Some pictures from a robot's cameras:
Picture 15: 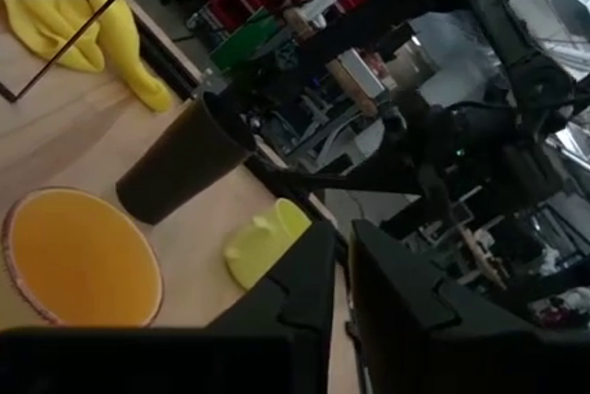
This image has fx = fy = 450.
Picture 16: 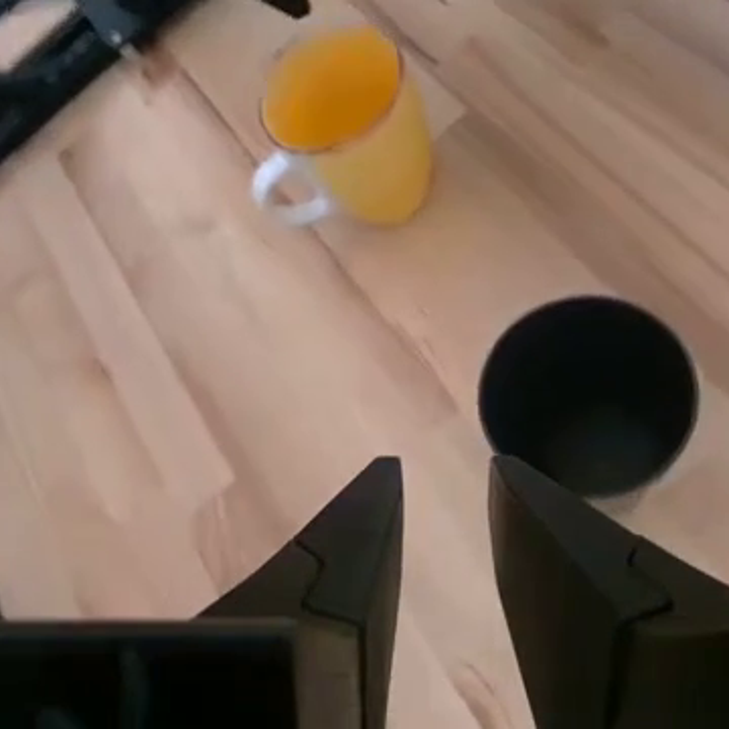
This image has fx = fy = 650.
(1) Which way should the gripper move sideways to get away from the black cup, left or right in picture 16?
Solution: left
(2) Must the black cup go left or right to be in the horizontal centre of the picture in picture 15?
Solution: right
